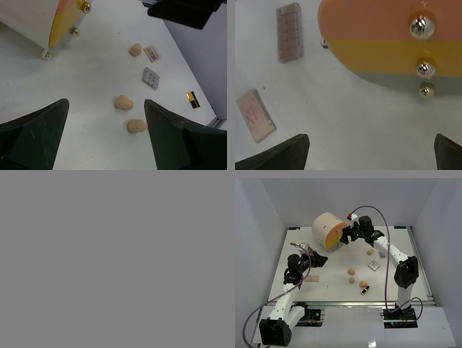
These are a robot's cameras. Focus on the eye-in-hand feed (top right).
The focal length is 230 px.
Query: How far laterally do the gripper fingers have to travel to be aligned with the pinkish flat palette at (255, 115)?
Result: 23.8 centimetres to the left.
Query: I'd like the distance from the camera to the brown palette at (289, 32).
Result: 46.5 centimetres.
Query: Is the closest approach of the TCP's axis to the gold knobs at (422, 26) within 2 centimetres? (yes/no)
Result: No.
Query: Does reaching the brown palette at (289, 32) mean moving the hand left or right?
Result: Left.
